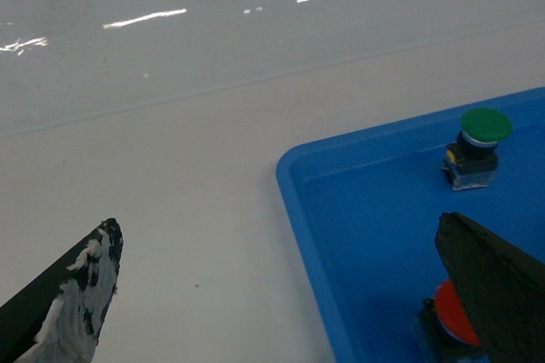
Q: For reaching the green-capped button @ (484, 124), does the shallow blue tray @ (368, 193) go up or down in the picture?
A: Up.
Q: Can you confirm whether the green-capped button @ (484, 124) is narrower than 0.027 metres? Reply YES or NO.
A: NO.
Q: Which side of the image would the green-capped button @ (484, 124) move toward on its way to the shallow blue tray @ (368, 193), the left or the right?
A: Left.
